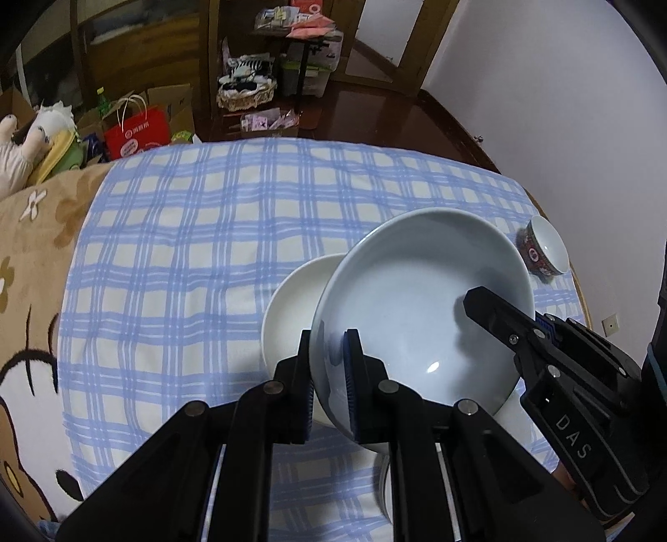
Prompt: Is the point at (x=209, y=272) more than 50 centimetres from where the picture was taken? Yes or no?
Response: no

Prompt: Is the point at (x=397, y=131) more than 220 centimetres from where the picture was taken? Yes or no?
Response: no

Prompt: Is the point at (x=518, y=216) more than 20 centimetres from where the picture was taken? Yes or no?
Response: yes

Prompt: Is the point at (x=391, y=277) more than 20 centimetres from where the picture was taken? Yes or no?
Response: no

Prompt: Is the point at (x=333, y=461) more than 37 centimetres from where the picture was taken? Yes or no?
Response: no

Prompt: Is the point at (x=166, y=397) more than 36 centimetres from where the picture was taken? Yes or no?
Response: no

